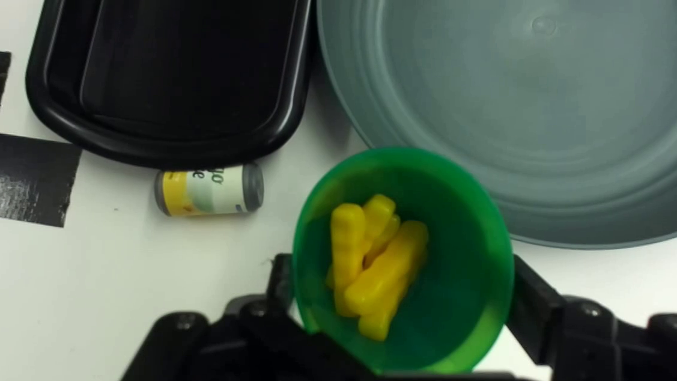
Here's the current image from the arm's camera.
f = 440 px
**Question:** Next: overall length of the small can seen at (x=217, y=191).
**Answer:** 5.6 cm

